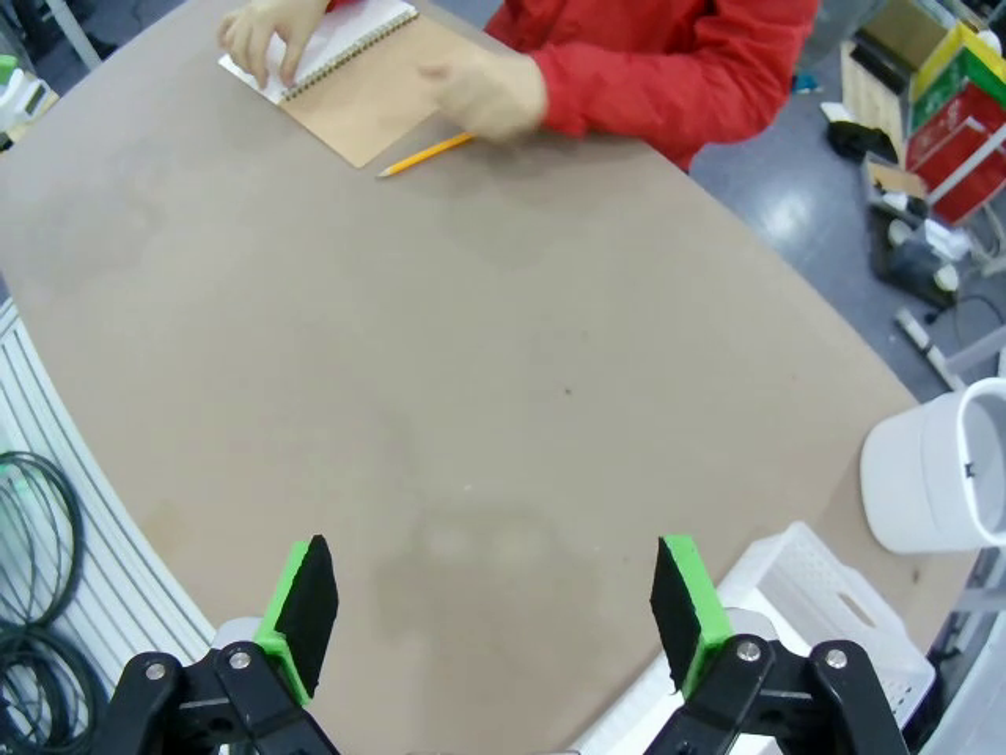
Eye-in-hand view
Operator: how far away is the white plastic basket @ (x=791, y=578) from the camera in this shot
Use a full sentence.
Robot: In this image, the depth of the white plastic basket @ (x=791, y=578) is roughly 41.1 cm.
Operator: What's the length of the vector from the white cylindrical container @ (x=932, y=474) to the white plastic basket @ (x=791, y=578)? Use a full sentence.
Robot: The white plastic basket @ (x=791, y=578) lies at a distance from the white cylindrical container @ (x=932, y=474) of about 14.5 cm.
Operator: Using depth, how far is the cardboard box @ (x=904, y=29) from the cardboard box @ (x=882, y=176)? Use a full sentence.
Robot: A string stretched from the cardboard box @ (x=904, y=29) to the cardboard box @ (x=882, y=176) would measure 99.1 cm.
